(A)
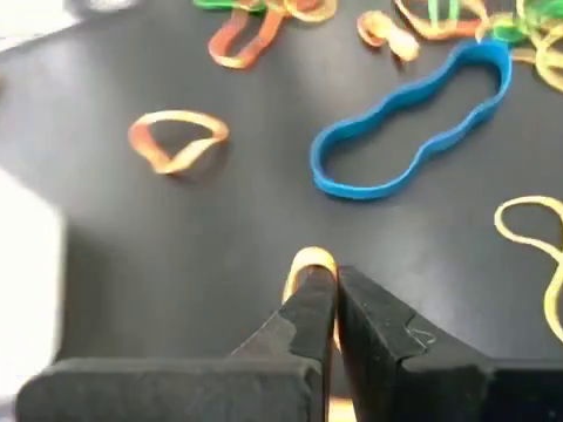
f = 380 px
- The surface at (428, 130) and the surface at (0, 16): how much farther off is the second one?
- Approximately 13.1 centimetres.
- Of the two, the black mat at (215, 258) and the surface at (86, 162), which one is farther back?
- The surface at (86, 162) is the farther one.
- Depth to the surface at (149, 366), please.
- Roughly 3.7 centimetres.
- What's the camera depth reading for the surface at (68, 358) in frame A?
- About 23.8 centimetres.
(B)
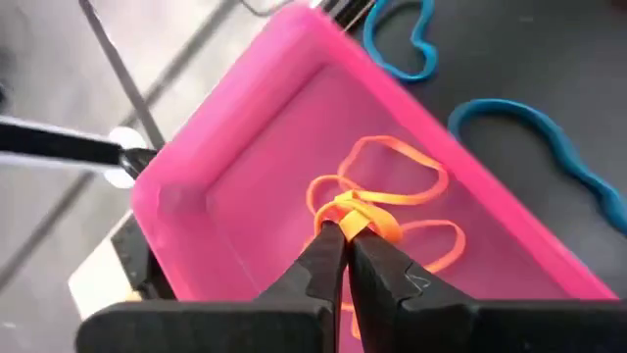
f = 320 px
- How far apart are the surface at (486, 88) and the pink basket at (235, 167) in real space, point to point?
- Just about 19.6 centimetres.
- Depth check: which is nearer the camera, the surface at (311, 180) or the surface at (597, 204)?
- It's the surface at (597, 204).
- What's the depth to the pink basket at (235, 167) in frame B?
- 27.0 centimetres, roughly.
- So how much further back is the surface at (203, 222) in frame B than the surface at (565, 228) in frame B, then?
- 9.1 centimetres more distance.
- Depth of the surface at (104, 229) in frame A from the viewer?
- 26.9 centimetres from the camera.
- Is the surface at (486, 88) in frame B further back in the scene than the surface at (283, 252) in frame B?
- no
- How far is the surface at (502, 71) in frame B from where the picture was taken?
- 19.8 centimetres from the camera.
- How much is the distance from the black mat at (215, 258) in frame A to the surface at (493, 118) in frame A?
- Roughly 20.0 centimetres in a straight line.
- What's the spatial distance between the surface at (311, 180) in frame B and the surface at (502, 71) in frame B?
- Straight line: 14.6 centimetres.
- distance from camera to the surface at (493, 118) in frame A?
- Looks like 23.8 centimetres.
